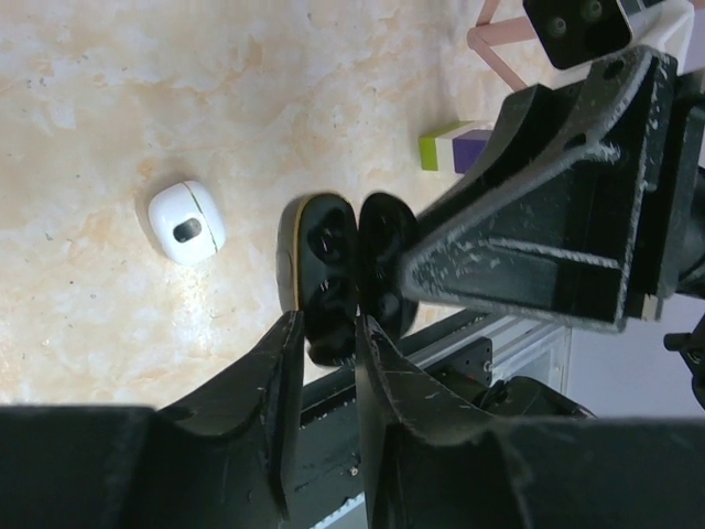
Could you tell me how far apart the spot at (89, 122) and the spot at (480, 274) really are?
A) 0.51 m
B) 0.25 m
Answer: B
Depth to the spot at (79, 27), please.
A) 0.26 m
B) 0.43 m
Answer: A
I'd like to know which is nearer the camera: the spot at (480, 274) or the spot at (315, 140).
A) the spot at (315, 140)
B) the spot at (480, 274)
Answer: B
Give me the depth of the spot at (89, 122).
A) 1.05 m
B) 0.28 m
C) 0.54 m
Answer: B
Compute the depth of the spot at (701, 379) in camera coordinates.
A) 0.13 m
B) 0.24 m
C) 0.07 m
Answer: B
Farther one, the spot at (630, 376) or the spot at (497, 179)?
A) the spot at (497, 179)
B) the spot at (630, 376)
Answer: B
